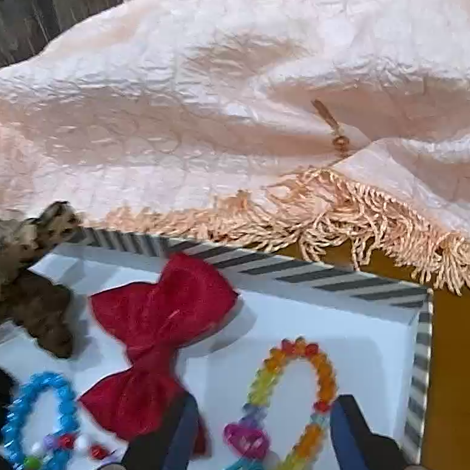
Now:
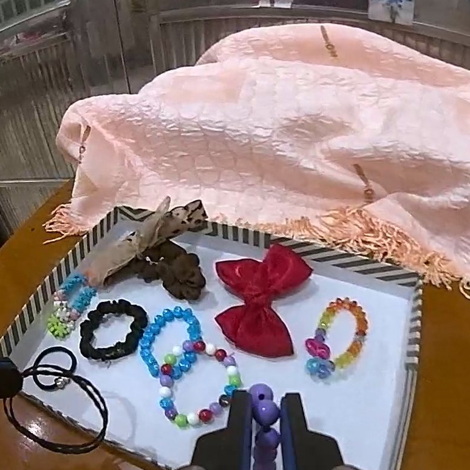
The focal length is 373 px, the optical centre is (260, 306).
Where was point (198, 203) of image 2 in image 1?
[57, 207]
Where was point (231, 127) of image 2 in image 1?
[115, 77]
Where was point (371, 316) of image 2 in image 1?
[343, 371]
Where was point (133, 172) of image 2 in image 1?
[22, 163]
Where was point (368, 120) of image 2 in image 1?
[333, 35]
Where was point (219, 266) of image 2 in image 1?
[94, 302]
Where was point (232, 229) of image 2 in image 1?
[116, 236]
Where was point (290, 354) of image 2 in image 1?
[199, 453]
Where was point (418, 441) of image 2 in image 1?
out of view
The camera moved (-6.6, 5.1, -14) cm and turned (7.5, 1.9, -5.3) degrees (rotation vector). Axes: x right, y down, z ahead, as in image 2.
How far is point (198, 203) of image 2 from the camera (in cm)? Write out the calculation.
Same point in image 1: (57, 207)
Lens distortion: too large to triangulate
Estimated depth ≈ 33.6 cm
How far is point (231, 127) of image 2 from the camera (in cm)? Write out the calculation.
Same point in image 1: (115, 77)
Lens distortion: too large to triangulate
Estimated depth ≈ 37.7 cm
